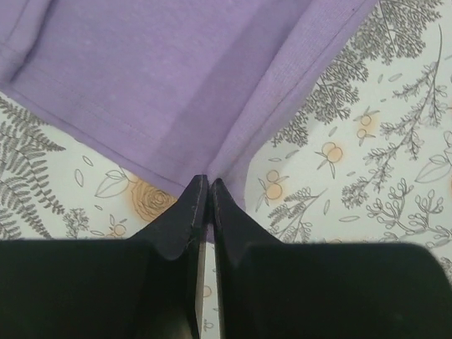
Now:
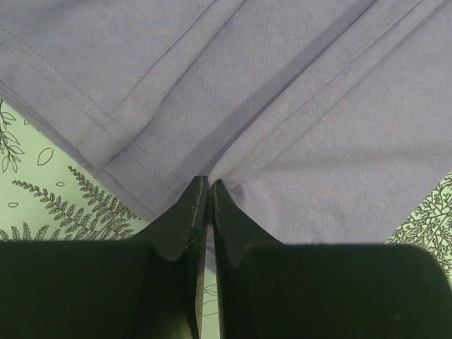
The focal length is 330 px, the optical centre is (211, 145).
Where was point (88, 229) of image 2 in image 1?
[11, 137]
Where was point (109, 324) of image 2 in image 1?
on the gripper
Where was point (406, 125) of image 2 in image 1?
[235, 16]
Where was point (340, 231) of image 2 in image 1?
[199, 111]
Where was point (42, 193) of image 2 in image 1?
out of view
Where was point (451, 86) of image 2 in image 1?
out of view
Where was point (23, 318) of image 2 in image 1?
on the gripper
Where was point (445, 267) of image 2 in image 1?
[303, 133]
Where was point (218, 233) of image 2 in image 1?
on the gripper
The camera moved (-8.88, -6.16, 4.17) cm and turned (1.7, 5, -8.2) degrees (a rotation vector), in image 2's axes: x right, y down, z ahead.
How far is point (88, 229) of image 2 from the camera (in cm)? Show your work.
Match in image 1: (11, 137)
Lens distortion: small
Without the rotation = (11, 137) rotated by (-1.7, -5, 8.2) degrees = (-27, 114)
Disparity in x = -27 - 88 = -115 px
Pixels from centre = -27 - 211 = -238 px
Depth = (focal length × move right - pixels from centre × move ahead) / disparity = (330 × (-8.88) - (-238) × 4.17) / (-115) = (-2930.4 - (-992.46)) / (-115) = -1937.94 / (-115) = 16.9 cm
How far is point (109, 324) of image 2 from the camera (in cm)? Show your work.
Match in image 1: it moves with the camera, so can't triangulate
Depth by eye ≈ 2.8 cm
